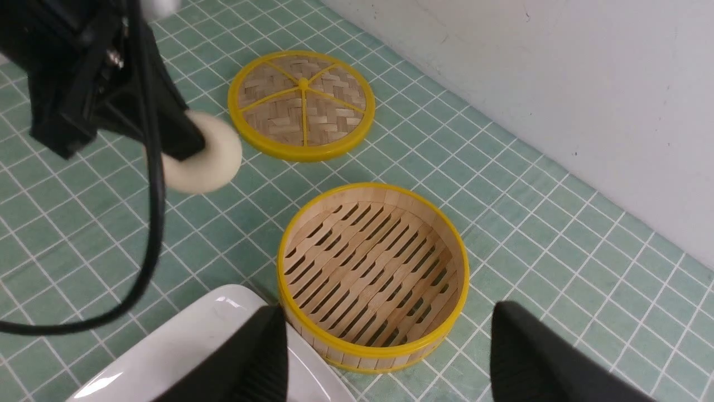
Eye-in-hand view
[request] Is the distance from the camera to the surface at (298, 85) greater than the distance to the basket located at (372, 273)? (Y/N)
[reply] Y
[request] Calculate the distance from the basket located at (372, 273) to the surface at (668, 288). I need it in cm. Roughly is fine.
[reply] 40
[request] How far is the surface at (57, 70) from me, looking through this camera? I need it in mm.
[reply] 256
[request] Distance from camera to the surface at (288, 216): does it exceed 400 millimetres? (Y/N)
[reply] Y
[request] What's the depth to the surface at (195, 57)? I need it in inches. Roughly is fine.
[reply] 33
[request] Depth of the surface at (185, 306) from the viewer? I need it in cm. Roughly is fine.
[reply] 59
